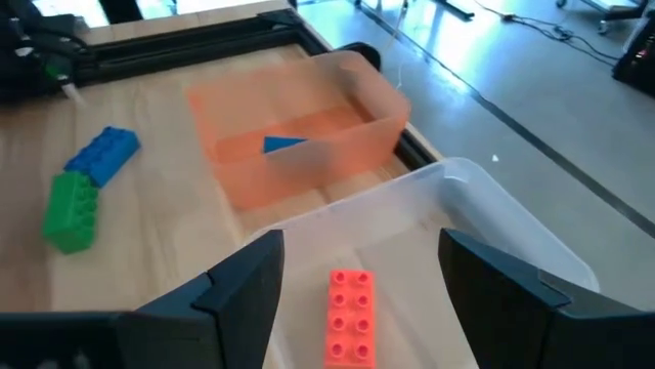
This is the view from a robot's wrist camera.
1. A lid slides in horizontally and hides the green block at (69, 221) only after hiding the red block at (351, 311). From which side of the image does it enter: right or left?
Right
2. Which side of the photo, top or bottom, should a crop start from so that the blue block at (98, 160) disappears before the green block at (69, 221)?
Top
3. If you nudge a selection box from the red block at (351, 311) to the blue block at (98, 160) on this image using arrow keys, do you press right or left?
Left
4. If someone said the camera shows the green block at (69, 221) on the gripper's left, would you agree or disagree?
Agree
